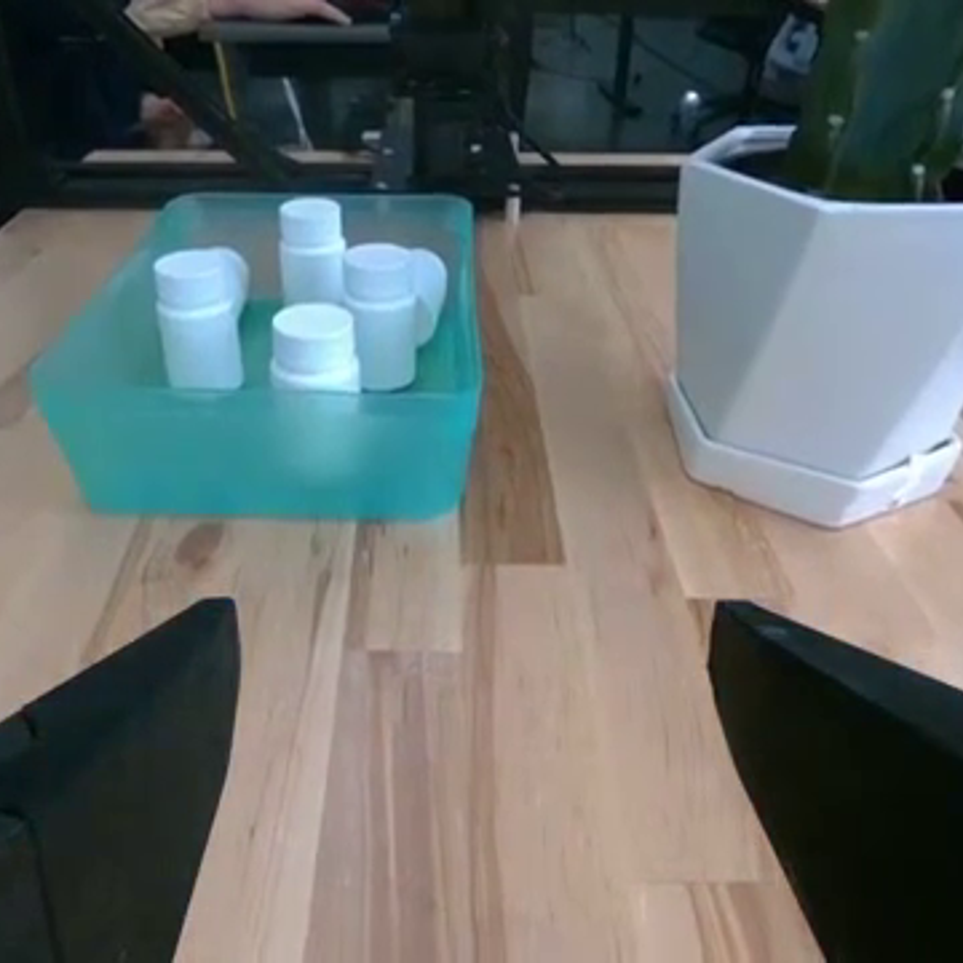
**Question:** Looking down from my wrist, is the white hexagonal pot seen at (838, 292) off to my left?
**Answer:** No

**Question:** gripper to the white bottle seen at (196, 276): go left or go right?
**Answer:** Left

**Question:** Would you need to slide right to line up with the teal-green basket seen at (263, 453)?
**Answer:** No

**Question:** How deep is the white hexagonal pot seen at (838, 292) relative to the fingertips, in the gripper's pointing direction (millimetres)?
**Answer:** 228 millimetres

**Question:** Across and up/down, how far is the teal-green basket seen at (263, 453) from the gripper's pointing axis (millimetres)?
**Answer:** 70 millimetres to the left, 59 millimetres down

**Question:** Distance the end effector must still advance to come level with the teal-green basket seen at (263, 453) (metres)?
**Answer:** 0.243 metres

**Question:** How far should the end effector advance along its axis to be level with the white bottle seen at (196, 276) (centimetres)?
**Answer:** 35.8 centimetres

